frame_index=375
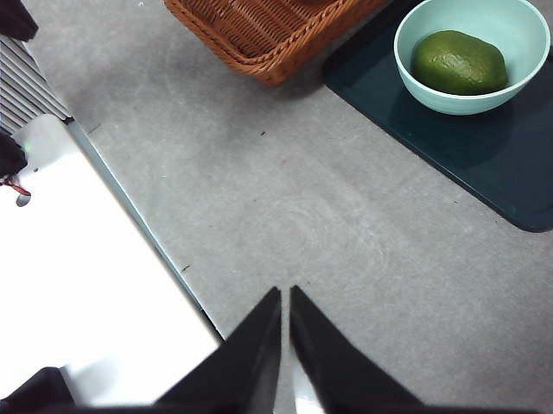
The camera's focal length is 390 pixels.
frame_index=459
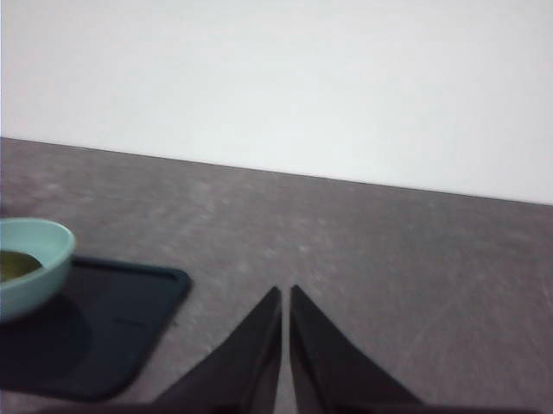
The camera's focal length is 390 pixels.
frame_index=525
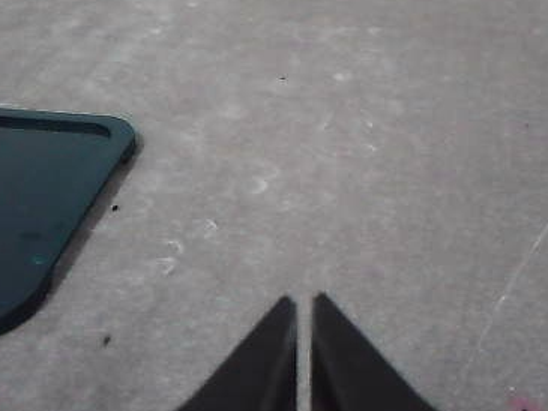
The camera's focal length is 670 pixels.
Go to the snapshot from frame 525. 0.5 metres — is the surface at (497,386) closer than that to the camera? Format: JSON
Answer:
{"result": true}
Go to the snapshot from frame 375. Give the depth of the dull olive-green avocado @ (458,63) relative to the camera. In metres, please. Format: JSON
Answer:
{"result_m": 0.323}
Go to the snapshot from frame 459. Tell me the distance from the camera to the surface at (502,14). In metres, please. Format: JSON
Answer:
{"result_m": 0.583}
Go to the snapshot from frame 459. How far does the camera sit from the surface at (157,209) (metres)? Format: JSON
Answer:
{"result_m": 0.557}
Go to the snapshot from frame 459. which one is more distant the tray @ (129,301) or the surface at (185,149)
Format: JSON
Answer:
{"result": "surface at (185,149)"}
